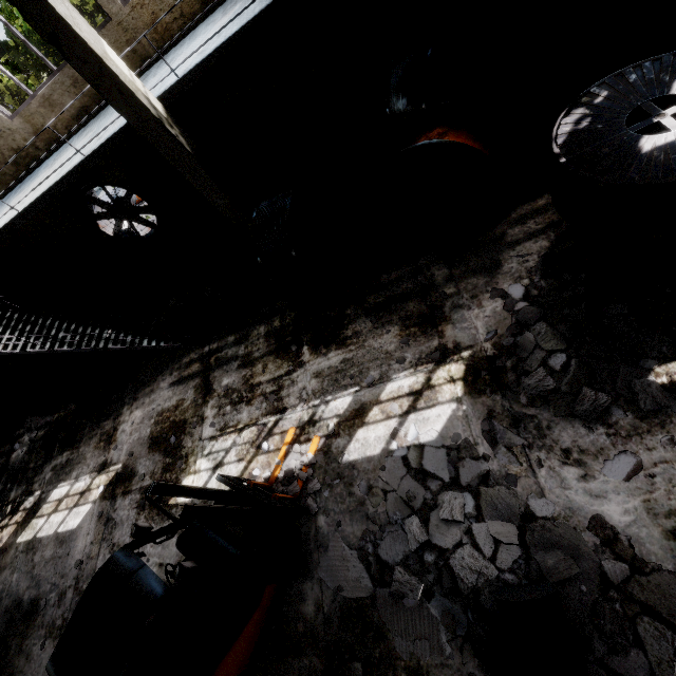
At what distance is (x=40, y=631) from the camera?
721 centimetres

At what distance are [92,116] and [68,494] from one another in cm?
957

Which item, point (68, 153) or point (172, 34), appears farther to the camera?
point (68, 153)

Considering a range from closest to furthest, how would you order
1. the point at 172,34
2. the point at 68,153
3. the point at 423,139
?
the point at 423,139 → the point at 172,34 → the point at 68,153

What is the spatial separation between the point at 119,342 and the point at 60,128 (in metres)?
5.44

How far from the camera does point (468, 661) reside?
12.8ft

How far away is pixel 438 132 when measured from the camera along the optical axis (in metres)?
5.36

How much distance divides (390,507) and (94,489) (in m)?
7.77

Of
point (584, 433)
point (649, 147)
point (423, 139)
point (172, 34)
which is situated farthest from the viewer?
point (172, 34)

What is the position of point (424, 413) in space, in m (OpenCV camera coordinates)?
(1.37, 1.20, 5.39)

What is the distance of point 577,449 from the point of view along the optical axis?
428cm

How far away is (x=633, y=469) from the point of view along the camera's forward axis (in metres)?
3.95

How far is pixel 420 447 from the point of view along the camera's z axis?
518 cm

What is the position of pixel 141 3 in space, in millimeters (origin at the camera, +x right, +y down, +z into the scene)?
(-3911, -6638, 6711)

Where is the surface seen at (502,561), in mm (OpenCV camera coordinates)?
(1917, 2608, 3945)

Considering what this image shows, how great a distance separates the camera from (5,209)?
8.48 m

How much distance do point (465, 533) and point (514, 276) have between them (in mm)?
4029

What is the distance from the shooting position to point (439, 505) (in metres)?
4.61

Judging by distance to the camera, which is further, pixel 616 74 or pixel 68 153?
pixel 68 153

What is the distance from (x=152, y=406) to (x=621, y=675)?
9521 millimetres

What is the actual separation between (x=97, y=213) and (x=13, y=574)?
996cm

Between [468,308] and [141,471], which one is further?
[141,471]

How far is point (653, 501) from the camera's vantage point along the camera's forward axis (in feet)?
12.3
